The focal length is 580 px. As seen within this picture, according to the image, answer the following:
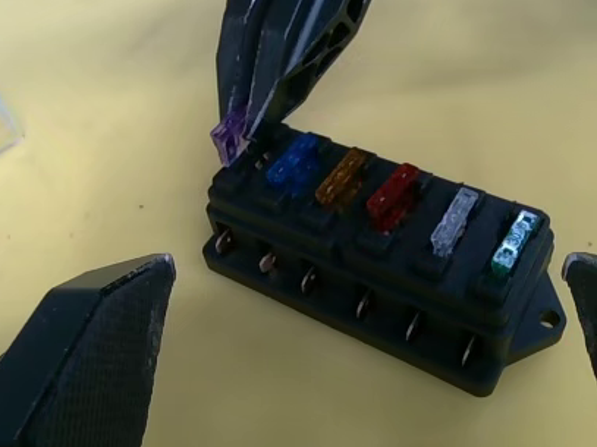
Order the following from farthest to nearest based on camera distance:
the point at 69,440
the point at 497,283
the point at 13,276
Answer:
the point at 13,276 > the point at 497,283 > the point at 69,440

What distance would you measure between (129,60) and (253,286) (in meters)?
0.12

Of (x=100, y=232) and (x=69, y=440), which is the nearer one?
(x=69, y=440)

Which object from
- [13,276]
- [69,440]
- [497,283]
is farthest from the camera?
[13,276]

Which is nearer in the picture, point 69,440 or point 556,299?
point 69,440

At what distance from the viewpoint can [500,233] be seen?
144 mm

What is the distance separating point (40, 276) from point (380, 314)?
105mm

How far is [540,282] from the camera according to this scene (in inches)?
6.17

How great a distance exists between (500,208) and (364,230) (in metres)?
0.04

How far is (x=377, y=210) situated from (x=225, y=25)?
6.2 cm

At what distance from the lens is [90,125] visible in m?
0.22

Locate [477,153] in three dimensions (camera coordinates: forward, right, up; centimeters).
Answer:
(19.9, 6.2, 2.4)

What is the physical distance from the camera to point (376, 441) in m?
0.14

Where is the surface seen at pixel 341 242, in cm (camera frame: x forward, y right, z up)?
(15.1, 1.1, -0.5)

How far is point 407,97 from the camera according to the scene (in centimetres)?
21.4

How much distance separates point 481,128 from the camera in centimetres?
20.6

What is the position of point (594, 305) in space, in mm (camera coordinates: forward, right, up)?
(93, 49, -14)

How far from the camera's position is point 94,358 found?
0.07 meters

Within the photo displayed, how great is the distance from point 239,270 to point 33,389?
0.11m

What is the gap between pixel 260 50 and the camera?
14.6 centimetres

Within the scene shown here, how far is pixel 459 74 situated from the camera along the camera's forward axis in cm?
22.3

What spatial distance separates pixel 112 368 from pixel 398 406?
94mm

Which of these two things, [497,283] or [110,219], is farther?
[110,219]
